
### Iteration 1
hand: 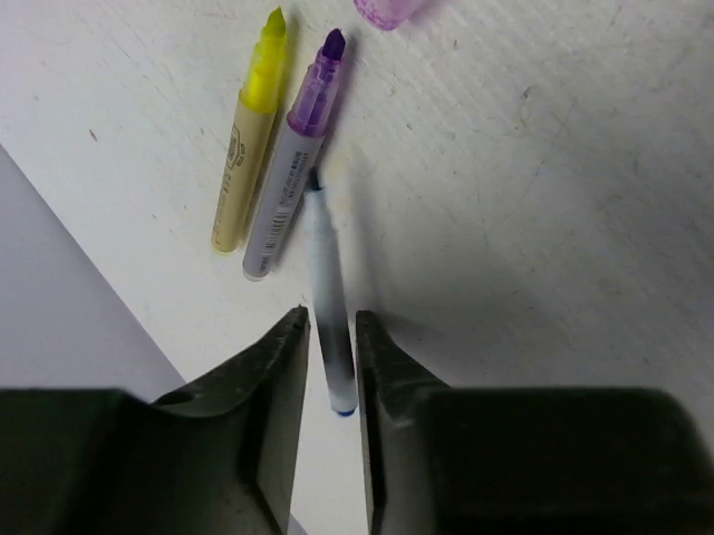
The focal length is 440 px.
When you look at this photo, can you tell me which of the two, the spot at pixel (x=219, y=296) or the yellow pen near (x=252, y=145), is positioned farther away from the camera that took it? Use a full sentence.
Of the spot at pixel (x=219, y=296) and the yellow pen near (x=252, y=145), the more remote from the camera is the spot at pixel (x=219, y=296).
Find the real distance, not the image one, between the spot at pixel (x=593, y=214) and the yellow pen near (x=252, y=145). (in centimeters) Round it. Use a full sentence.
A straight line from the spot at pixel (x=593, y=214) to the yellow pen near (x=252, y=145) would be 9 cm long.

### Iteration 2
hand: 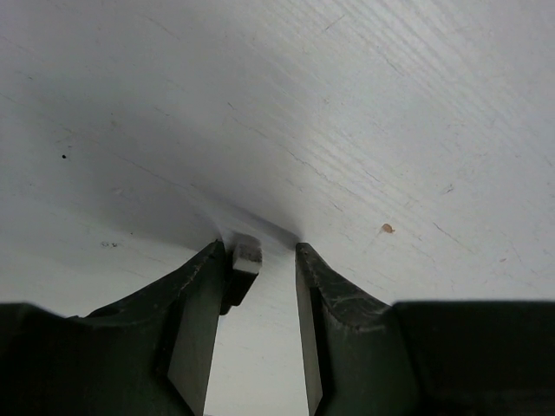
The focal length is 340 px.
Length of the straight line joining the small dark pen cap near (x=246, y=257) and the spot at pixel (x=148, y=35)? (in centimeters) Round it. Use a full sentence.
As the crow flies, the small dark pen cap near (x=246, y=257) to the spot at pixel (x=148, y=35) is 9 cm.
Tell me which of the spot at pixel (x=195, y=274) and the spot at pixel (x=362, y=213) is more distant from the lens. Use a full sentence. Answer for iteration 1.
Comparing how far the spot at pixel (x=195, y=274) and the spot at pixel (x=362, y=213) are from the camera, the farther is the spot at pixel (x=195, y=274).
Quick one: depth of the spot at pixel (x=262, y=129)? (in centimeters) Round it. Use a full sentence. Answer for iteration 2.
The spot at pixel (x=262, y=129) appears at a camera distance of 12 cm.
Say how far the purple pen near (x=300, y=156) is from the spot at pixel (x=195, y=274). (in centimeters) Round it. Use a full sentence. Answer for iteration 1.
The real-world distance between the purple pen near (x=300, y=156) and the spot at pixel (x=195, y=274) is approximately 15 cm.
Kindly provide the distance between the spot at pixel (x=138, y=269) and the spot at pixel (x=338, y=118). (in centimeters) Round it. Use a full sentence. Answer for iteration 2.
The straight-line distance between the spot at pixel (x=138, y=269) and the spot at pixel (x=338, y=118) is 11 cm.
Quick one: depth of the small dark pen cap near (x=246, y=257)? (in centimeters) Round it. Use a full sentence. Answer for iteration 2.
The camera's distance to the small dark pen cap near (x=246, y=257) comes out to 14 cm.
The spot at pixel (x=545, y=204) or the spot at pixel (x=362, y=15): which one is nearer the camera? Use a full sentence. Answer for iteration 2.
Of the spot at pixel (x=545, y=204) and the spot at pixel (x=362, y=15), the camera is closer to the spot at pixel (x=362, y=15).
